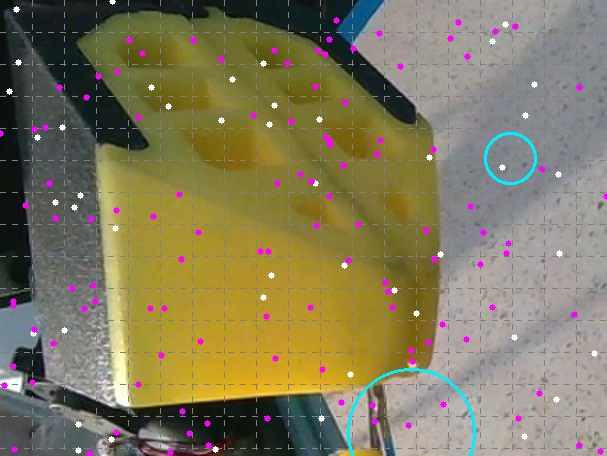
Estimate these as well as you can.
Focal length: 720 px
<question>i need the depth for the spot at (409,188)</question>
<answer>approx. 9.2 centimetres</answer>
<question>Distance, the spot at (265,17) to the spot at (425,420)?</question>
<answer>approx. 29.4 centimetres</answer>
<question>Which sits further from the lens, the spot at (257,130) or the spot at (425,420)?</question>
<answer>the spot at (425,420)</answer>
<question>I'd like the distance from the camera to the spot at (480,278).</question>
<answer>approx. 39.1 centimetres</answer>
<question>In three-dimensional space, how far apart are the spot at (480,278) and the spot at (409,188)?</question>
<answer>approx. 31.2 centimetres</answer>
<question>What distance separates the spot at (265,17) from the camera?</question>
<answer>approx. 12.2 centimetres</answer>
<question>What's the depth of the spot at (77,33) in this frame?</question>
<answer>approx. 10.1 centimetres</answer>
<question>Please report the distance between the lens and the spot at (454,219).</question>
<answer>approx. 43.3 centimetres</answer>
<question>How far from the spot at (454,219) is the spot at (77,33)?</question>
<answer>approx. 35.4 centimetres</answer>
